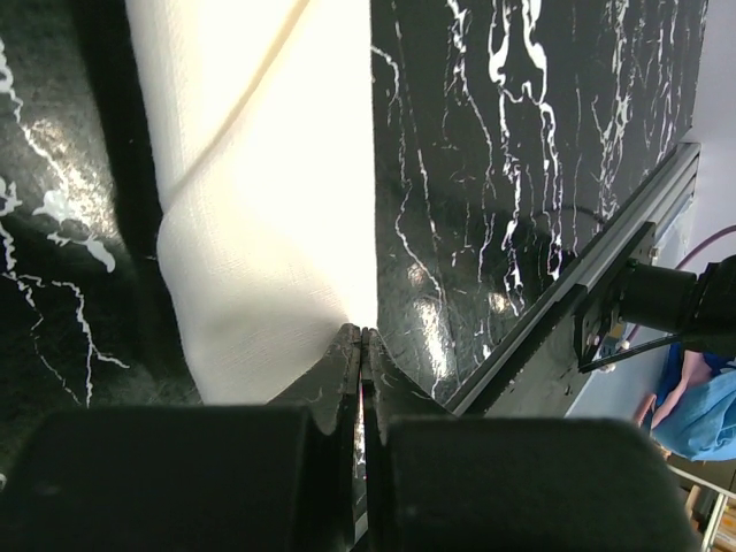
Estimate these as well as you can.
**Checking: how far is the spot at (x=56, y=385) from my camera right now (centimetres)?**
about 12.7 centimetres

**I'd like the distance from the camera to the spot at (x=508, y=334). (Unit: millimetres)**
about 333 millimetres

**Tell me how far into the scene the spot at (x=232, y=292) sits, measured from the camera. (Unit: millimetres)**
about 129 millimetres

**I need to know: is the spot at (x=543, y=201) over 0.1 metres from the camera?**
yes

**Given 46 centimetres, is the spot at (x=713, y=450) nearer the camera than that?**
no

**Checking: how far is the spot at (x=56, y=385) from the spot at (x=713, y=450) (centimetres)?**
about 94.6 centimetres

